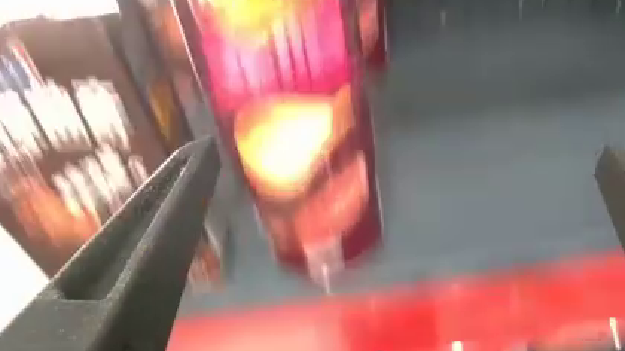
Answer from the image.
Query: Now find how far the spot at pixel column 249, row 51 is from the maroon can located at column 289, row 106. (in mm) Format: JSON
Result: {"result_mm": 27}
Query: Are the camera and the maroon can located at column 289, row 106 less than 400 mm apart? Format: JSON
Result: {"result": true}
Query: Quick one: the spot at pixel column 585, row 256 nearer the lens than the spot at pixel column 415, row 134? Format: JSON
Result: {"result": true}
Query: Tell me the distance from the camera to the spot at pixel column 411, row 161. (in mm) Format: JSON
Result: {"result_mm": 312}
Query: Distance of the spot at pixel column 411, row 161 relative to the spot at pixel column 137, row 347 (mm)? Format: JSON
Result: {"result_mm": 250}
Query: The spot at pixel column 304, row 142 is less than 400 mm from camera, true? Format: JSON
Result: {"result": true}
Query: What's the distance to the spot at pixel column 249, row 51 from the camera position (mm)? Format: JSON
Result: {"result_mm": 193}
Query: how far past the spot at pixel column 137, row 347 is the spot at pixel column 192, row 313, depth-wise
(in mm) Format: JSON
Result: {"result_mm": 175}
